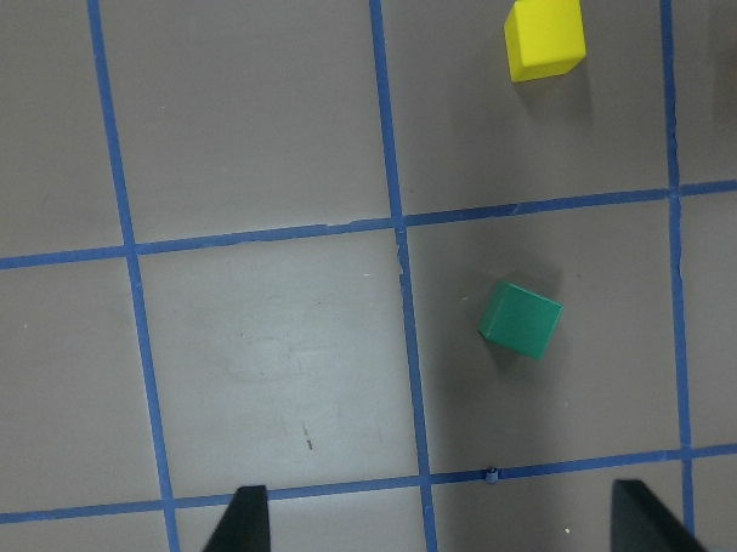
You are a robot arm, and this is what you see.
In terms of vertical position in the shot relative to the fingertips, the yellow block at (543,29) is further up.
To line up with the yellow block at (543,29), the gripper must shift right.
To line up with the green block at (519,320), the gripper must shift right.
